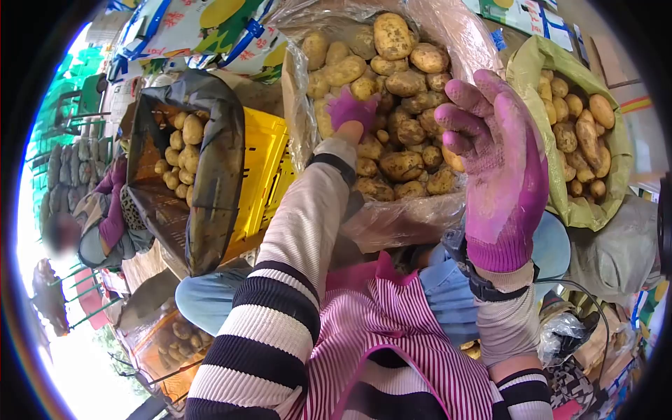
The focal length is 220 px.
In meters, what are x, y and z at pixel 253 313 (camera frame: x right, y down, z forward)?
(-0.081, 0.077, 0.167)

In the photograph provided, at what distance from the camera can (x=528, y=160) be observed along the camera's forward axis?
87 mm

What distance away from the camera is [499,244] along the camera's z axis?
5.28 inches

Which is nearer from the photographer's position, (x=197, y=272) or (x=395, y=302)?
(x=395, y=302)

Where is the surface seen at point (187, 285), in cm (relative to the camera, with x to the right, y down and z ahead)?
(-36.3, 13.5, 38.2)

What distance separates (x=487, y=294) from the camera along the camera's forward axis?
0.167 m

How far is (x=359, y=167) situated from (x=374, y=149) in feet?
0.201

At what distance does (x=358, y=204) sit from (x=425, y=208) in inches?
4.89

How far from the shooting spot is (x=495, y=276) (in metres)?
0.155

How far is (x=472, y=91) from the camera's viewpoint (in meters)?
0.109

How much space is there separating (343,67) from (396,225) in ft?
1.194

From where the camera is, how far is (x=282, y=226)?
234 mm

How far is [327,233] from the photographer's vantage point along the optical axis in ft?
0.864

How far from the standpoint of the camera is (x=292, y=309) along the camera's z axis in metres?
0.180

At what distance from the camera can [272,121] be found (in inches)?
16.64

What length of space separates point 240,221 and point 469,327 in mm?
573

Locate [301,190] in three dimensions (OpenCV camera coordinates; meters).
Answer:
(-0.056, -0.045, 0.262)

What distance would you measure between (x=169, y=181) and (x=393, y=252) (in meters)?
0.808

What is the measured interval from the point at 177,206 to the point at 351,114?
634 millimetres
